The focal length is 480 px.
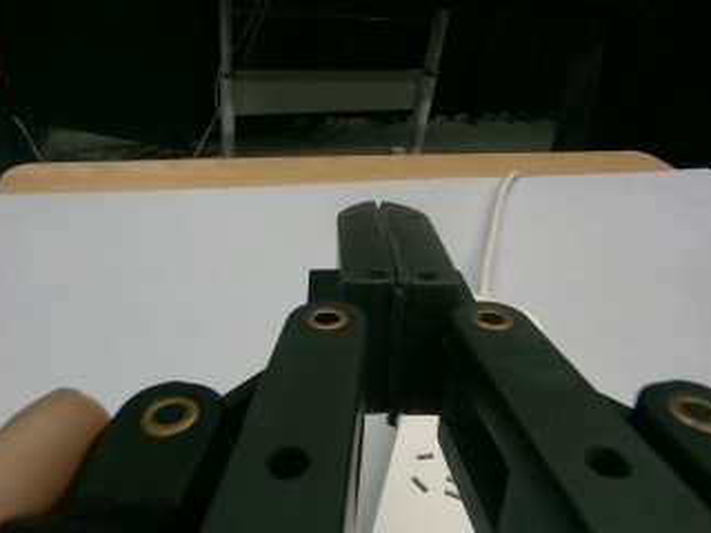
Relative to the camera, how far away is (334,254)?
38.2cm

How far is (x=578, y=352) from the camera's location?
0.33 metres

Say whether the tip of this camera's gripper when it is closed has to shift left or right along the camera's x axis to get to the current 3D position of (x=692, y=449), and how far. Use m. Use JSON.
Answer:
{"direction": "right", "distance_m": 0.031}

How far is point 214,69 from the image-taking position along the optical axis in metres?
1.81

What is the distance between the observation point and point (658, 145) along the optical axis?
1.32 metres

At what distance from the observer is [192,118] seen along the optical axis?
189.5cm

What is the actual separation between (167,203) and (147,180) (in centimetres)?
7.5

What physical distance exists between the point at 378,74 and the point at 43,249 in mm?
1710

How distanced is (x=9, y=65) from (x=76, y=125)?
0.27 m

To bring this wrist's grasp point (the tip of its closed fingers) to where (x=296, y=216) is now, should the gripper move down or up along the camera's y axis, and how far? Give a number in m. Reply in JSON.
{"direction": "up", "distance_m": 0.046}

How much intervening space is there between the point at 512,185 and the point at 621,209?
0.370ft

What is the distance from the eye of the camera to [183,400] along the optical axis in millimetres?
63

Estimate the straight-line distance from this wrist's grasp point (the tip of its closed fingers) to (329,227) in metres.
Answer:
0.31

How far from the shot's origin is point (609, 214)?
0.49 metres

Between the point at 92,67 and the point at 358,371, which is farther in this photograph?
the point at 92,67

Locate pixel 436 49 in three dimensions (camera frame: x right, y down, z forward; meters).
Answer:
(0.298, -0.802, 1.788)

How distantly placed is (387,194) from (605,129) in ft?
4.22

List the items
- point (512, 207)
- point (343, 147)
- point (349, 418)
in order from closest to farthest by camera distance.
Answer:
point (349, 418)
point (512, 207)
point (343, 147)

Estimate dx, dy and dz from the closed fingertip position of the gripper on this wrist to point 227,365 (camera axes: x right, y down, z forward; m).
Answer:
(-0.082, 0.055, 0.167)

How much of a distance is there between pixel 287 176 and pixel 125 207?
0.540ft

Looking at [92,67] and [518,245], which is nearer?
[518,245]

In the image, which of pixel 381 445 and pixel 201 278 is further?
pixel 201 278

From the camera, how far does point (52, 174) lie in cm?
46.5

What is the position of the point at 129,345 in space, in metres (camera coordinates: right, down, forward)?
(-0.134, 0.047, 0.282)

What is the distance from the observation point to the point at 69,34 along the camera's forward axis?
64.54 inches

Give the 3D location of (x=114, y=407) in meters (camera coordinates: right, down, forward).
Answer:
(-0.126, 0.074, 0.248)

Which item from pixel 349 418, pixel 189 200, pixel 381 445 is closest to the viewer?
pixel 349 418
